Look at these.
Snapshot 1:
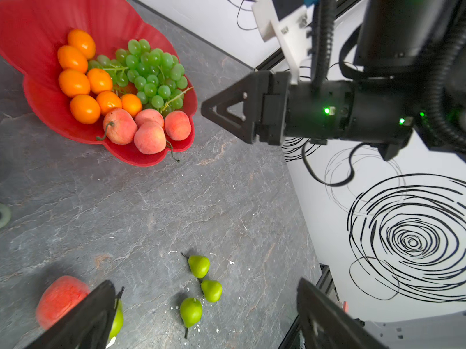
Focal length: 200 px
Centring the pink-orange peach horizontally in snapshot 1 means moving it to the right.
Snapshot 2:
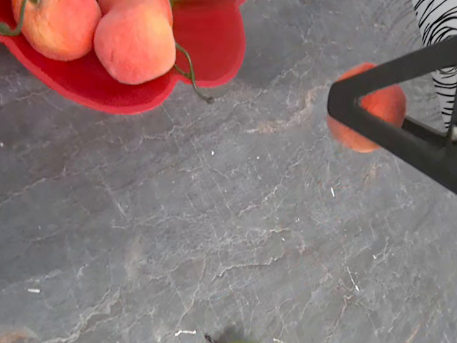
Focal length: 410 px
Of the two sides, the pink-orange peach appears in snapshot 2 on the left.
